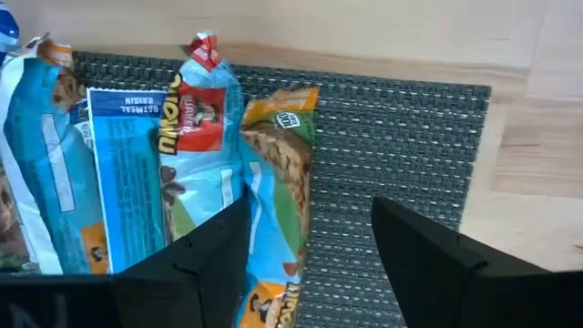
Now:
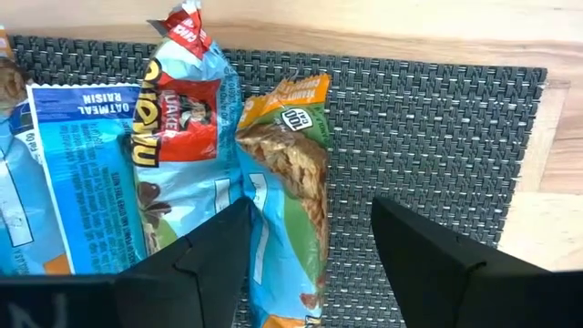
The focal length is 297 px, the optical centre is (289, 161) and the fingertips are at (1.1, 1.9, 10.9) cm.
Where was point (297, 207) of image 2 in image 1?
[283, 189]
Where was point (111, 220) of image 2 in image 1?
[138, 195]
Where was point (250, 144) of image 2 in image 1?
[249, 136]
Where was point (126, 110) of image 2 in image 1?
[155, 111]
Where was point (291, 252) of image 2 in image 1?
[277, 226]
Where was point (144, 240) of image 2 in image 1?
[162, 214]
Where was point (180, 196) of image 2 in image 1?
[192, 179]
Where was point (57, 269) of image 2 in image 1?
[92, 234]
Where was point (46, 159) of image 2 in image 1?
[96, 144]
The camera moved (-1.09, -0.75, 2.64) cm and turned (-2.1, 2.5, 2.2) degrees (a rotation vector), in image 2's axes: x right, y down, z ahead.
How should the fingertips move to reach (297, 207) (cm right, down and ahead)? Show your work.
Match in image 1: (283, 189)
Lens distortion: small
Corrected for the turn = (283, 189) rotated by (2.1, -2.5, -2.2) degrees = (271, 179)
Disparity in y = 179 - 207 = -28 px
Pixels from centre = 179 - 161 = 18 px
Depth = (focal length * move down - pixels from centre * move ahead) / disparity = (297 * (-0.75) - 18 * 2.64) / (-28) = (-222.75 - 47.52) / (-28) = -270.27 / (-28) = 9.7 cm
Right of the camera = (x - centre x) * depth / focal length = (297 - 289) * 9.7 / 297 = 0.3 cm
Down from the camera = (y - centre y) * depth / focal length = (207 - 161) * 9.7 / 297 = 1.5 cm
Offset = (right, down, depth) - fingertips = (0.3, 1.5, 9.7) - (1.1, 1.9, 10.9) = (-0.8, -0.4, -1.2) cm
Would closing now pinch that exact spot? yes
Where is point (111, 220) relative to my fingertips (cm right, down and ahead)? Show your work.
Match in image 1: (138, 195)
Lens distortion: small
Corrected for the turn = (138, 195) rotated by (2.1, -2.5, -2.2) degrees = (123, 191)
Disparity in y = 191 - 220 = -29 px
Pixels from centre = 191 - 161 = 30 px
Depth = (focal length * move down - pixels from centre * move ahead) / disparity = (297 * (-0.75) - 30 * 2.64) / (-29) = (-222.75 - 79.2) / (-29) = -301.95 / (-29) = 10.4 cm
Right of the camera = (x - centre x) * depth / focal length = (111 - 289) * 10.4 / 297 = -6.2 cm
Down from the camera = (y - centre y) * depth / focal length = (220 - 161) * 10.4 / 297 = 2.1 cm
Offset = (right, down, depth) - fingertips = (-6.2, 2.1, 10.4) - (1.1, 1.9, 10.9) = (-7.3, 0.2, -0.5) cm
Would closing now pinch that exact spot? no
